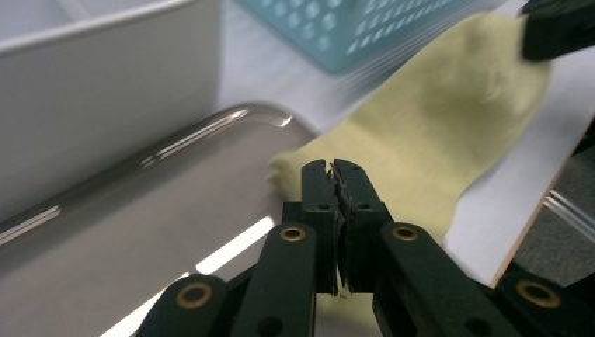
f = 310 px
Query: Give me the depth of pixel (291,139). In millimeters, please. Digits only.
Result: 183
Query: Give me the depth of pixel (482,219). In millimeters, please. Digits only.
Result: 179
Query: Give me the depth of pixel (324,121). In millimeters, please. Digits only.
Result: 199
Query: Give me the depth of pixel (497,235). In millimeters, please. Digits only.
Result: 175
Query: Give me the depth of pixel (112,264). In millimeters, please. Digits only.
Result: 130
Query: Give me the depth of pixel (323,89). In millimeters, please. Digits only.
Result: 215
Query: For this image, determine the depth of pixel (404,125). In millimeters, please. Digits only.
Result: 178
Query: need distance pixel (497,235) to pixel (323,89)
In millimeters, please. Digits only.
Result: 142
